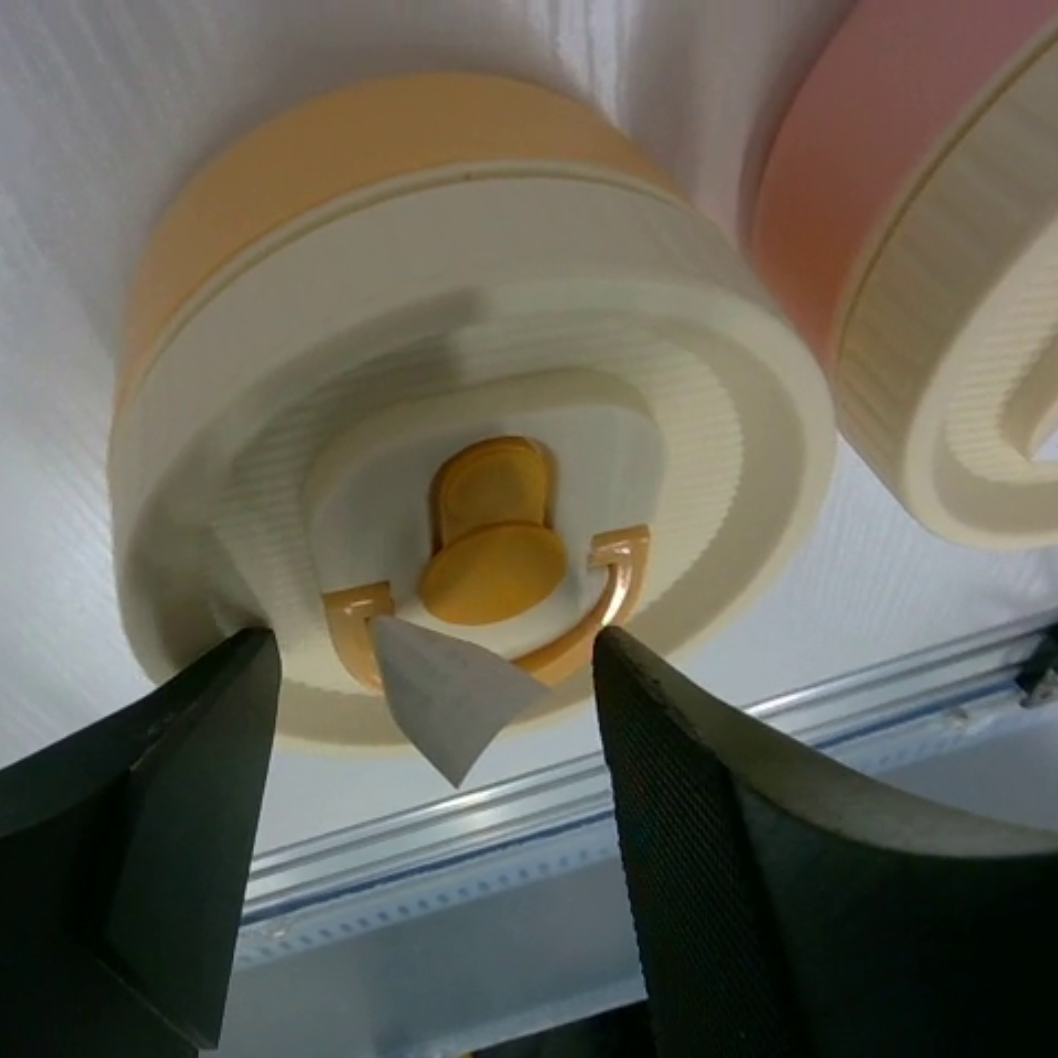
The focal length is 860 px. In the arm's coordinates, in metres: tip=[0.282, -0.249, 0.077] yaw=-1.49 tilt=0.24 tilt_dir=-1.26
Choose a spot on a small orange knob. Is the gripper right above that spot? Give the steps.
Small orange knob: at (492, 541)
Spot straight below the gripper: (426, 641)
Offset right in the picture ≈ 0.009 m
Offset up in the picture ≈ 0.029 m
Picture right, in the arm's axes = (cos(yaw), sin(yaw)) = (cos(-1.49), sin(-1.49)) = (0.081, -0.997)
Picture up, in the arm's axes = (-sin(yaw), cos(yaw)) = (0.997, 0.081)
Move = offset right * picture right + offset up * picture up = 0.009 * (0.081, -0.997) + 0.029 * (0.997, 0.081) = (0.030, -0.007) m
Goal = tip + move = (0.282, -0.249) + (0.030, -0.007) = (0.312, -0.256) m
Length of the move = sqrt(0.030^2 + (-0.007)^2) = 0.031 m
Lined up (within 0.02 m)? 0.031 >= 0.02, so no
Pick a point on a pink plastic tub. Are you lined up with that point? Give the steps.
Pink plastic tub: at (851, 177)
Spot straight below the gripper: (426, 641)
Offset right in the picture ≈ 0.079 m
Offset up in the picture ≈ 0.059 m
Picture right, in the arm's axes = (cos(yaw), sin(yaw)) = (cos(-1.49), sin(-1.49)) = (0.081, -0.997)
Picture up, in the arm's axes = (-sin(yaw), cos(yaw)) = (0.997, 0.081)
Move = offset right * picture right + offset up * picture up = 0.079 * (0.081, -0.997) + 0.059 * (0.997, 0.081) = (0.065, -0.074) m
Goal = tip + move = (0.282, -0.249) + (0.065, -0.074) = (0.347, -0.323) m
Length of the move = sqrt(0.065^2 + (-0.074)^2) = 0.098 m
Lined up (within 0.02 m)? 0.098 >= 0.02, so no
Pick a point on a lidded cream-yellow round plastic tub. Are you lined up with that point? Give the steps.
Lidded cream-yellow round plastic tub: at (325, 199)
Spot straight below the gripper: (426, 641)
Offset right in the picture ≈ -0.007 m
Offset up in the picture ≈ 0.071 m
Picture right, in the arm's axes = (cos(yaw), sin(yaw)) = (cos(-1.49), sin(-1.49)) = (0.081, -0.997)
Picture up, in the arm's axes = (-sin(yaw), cos(yaw)) = (0.997, 0.081)
Move = offset right * picture right + offset up * picture up = -0.007 * (0.081, -0.997) + 0.071 * (0.997, 0.081) = (0.070, 0.013) m
Goal = tip + move = (0.282, -0.249) + (0.070, 0.013) = (0.352, -0.236) m
Length of the move = sqrt(0.070^2 + 0.013^2) = 0.071 m
Lined up (within 0.02 m)? 0.071 >= 0.02, so no
